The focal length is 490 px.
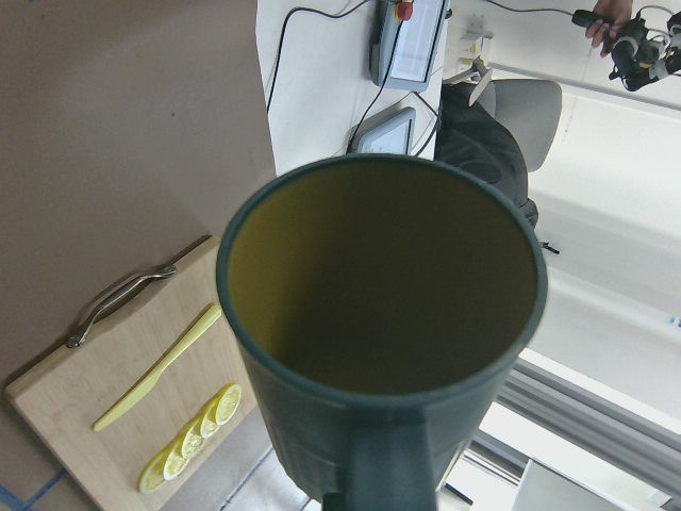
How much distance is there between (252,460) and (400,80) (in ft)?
2.409

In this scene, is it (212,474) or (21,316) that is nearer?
(21,316)

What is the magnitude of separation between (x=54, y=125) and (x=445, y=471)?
35.8 centimetres

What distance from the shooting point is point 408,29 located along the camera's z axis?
0.871 metres

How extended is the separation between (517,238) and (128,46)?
1.191 ft

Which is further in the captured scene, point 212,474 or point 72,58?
point 212,474

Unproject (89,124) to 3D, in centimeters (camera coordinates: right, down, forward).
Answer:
(-19.1, -10.2, 37.7)

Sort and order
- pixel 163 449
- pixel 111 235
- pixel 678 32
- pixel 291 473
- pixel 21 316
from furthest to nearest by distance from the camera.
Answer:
pixel 678 32
pixel 163 449
pixel 111 235
pixel 21 316
pixel 291 473

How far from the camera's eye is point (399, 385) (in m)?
0.181

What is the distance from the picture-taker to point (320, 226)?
148 millimetres

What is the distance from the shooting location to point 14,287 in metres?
0.376

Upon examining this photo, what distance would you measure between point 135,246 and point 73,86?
0.153m

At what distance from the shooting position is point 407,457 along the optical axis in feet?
0.303

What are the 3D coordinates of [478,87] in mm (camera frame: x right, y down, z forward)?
(497, -617, 1791)

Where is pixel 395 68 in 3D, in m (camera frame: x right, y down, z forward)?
(0.097, -0.340, 0.888)

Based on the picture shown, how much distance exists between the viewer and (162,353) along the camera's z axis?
1.721 feet

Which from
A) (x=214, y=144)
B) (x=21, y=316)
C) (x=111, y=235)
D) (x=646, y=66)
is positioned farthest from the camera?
(x=646, y=66)

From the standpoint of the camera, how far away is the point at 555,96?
6.140 ft

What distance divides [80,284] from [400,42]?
0.680 metres

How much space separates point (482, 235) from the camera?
0.441ft

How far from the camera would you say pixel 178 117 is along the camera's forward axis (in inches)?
17.44

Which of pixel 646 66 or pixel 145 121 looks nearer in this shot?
pixel 145 121

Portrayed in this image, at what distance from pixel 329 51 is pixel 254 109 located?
0.298 m
